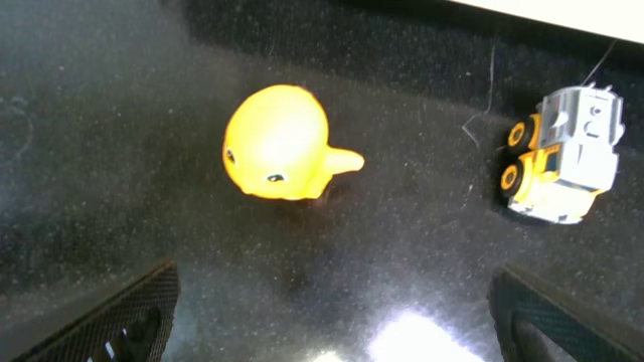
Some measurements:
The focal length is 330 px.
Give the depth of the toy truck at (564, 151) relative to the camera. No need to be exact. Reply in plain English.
From the viewpoint of this photo, the toy truck at (564, 151) is 0.24 m away.
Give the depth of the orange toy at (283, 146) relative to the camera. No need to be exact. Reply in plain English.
From the viewpoint of this photo, the orange toy at (283, 146) is 0.18 m away.
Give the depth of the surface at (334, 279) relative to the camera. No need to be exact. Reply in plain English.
From the viewpoint of this photo, the surface at (334, 279) is 0.29 m away.
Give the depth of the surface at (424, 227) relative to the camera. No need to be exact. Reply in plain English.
From the viewpoint of this photo, the surface at (424, 227) is 0.30 m away.
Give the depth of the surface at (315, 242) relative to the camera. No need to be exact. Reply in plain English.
From the viewpoint of this photo, the surface at (315, 242) is 0.30 m away.
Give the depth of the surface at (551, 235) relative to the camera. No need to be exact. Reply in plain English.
From the viewpoint of this photo, the surface at (551, 235) is 0.29 m away.
